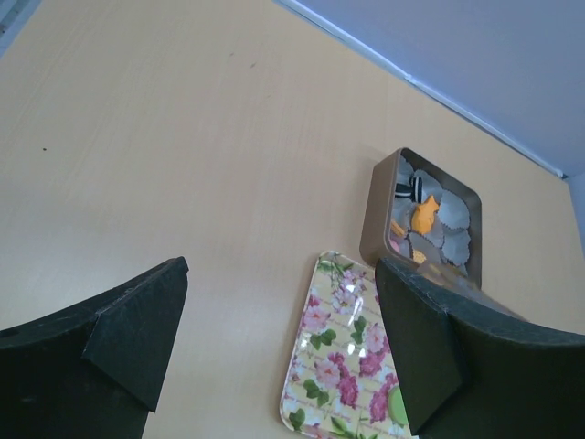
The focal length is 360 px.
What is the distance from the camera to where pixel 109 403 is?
0.290 ft

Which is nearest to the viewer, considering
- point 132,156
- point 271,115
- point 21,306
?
point 21,306

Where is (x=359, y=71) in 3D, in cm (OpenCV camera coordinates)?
(11.5, -27.1, 63.2)

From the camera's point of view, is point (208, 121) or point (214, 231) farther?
point (208, 121)

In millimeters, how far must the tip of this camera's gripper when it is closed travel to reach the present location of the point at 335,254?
321

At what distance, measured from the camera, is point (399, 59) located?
2.255 feet

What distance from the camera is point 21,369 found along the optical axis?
6.1 cm

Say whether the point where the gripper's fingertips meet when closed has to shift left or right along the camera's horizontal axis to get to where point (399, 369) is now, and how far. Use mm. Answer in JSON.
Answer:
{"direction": "right", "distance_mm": 41}

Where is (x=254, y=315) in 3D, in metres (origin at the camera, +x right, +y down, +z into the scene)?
(-0.045, 0.102, 0.398)

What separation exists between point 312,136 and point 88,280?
0.34 metres

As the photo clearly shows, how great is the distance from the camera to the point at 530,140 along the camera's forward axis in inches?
32.23

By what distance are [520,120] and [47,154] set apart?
2.833ft

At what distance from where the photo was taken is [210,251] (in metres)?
0.40

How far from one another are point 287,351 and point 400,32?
57.7 centimetres

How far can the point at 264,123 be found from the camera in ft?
1.61

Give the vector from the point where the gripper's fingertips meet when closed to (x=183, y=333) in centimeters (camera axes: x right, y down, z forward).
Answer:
(-10.6, 9.3, 20.8)

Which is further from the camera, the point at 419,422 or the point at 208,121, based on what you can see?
the point at 208,121

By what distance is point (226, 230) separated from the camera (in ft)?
1.36

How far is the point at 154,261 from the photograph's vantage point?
1.202ft

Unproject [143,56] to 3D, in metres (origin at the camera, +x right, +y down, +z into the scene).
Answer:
(-0.187, -0.207, 0.437)

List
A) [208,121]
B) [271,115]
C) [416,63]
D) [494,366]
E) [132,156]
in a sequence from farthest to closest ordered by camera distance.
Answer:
[416,63]
[271,115]
[208,121]
[132,156]
[494,366]

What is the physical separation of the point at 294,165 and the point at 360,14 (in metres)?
0.33

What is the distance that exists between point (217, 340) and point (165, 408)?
76mm

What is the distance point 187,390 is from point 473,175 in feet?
2.07

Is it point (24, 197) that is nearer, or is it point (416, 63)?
point (24, 197)

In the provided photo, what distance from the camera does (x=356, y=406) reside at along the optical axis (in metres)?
0.42

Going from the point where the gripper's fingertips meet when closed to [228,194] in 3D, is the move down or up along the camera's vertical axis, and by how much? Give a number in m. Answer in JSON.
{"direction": "up", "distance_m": 0.053}
